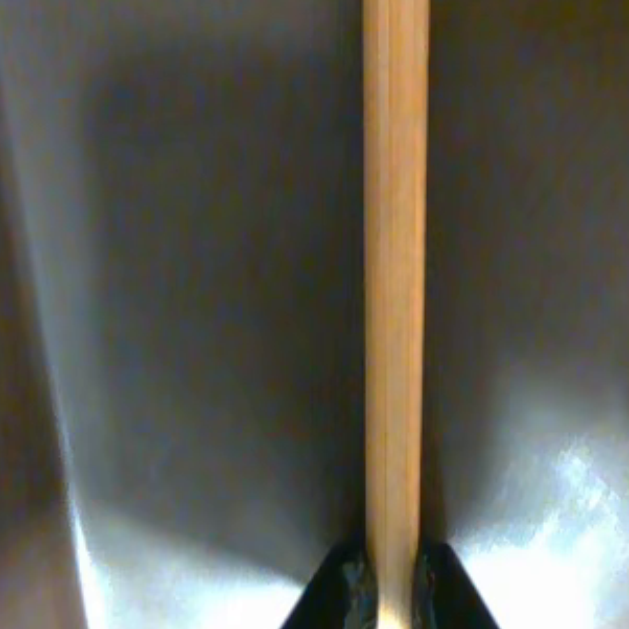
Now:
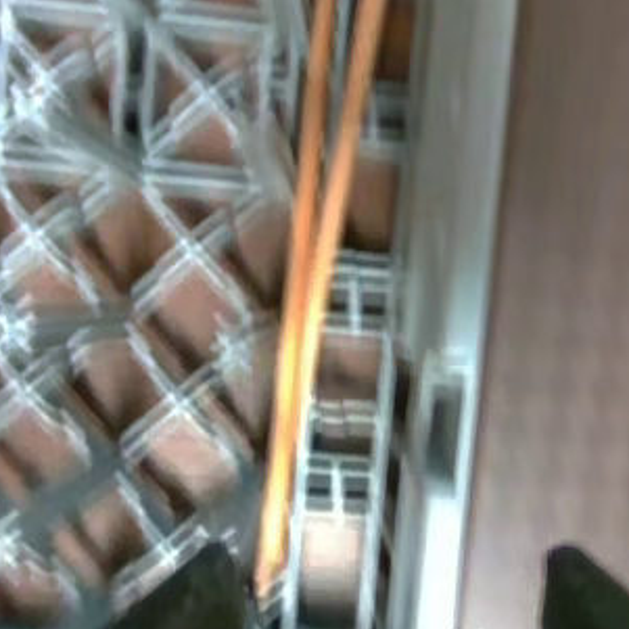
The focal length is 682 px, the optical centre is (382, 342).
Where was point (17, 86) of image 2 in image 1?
out of view
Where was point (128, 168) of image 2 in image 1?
out of view
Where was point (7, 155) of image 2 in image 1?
out of view
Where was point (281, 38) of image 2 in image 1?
out of view
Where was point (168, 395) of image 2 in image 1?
out of view
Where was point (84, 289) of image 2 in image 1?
out of view
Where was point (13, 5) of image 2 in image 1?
out of view
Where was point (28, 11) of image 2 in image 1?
out of view
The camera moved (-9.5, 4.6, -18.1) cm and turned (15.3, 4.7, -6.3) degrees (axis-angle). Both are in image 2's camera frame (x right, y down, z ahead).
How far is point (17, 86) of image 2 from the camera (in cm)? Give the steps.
Match in image 1: out of view, so can't triangulate
Depth by eye ≈ 23.2 cm
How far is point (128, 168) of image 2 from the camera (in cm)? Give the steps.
Match in image 1: out of view, so can't triangulate
Depth by eye ≈ 24.4 cm
